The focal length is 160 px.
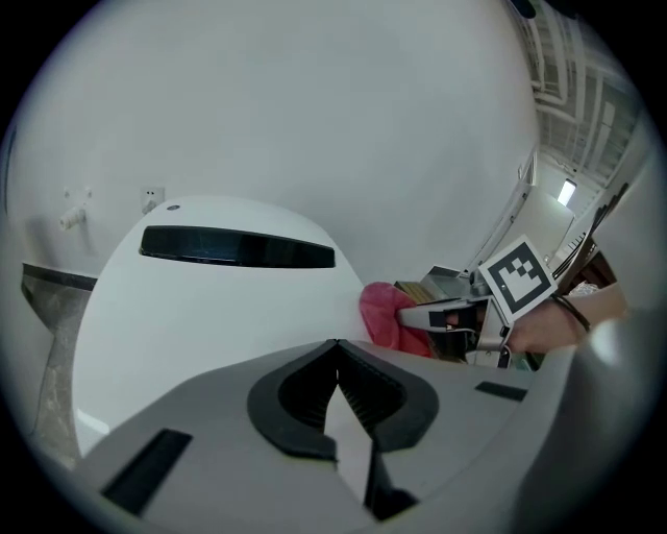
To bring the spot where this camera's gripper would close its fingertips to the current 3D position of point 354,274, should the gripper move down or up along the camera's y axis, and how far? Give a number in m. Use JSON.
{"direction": "up", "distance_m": 0.036}

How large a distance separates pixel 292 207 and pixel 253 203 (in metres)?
0.177

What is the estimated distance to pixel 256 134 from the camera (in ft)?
1.019

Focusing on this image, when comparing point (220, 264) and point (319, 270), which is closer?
point (220, 264)

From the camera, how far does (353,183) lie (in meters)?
0.497

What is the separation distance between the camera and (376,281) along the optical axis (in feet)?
3.115

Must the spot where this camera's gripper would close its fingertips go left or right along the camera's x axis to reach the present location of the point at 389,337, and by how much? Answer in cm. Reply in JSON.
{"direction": "right", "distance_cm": 7.2}

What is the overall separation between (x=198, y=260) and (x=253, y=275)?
0.072 metres

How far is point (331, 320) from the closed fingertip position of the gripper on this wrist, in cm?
9.4

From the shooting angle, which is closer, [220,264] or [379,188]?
[220,264]

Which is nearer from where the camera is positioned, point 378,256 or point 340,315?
point 340,315

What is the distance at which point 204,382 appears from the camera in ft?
0.155

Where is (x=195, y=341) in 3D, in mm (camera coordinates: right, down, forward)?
(-125, 69, 107)

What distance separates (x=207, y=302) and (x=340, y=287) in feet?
0.604

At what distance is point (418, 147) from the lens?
47.9 centimetres

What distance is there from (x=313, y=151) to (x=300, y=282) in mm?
391

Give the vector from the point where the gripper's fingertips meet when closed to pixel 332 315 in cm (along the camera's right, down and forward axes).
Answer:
(-0.9, 1.4, 9.8)

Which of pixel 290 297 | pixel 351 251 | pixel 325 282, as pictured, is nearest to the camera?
pixel 290 297

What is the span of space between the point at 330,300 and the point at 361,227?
0.474 m

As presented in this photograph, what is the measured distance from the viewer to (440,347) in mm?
173

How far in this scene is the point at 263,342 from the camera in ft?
0.460

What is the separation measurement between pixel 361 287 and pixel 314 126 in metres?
0.439

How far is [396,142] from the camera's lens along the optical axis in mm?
444

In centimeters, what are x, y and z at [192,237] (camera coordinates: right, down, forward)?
(-17.8, -3.6, 15.7)

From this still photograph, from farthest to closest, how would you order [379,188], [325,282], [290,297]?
[379,188], [325,282], [290,297]

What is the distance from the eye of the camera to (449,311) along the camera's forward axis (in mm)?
156

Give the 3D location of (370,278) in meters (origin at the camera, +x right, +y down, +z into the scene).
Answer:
(0.215, 0.077, 0.902)
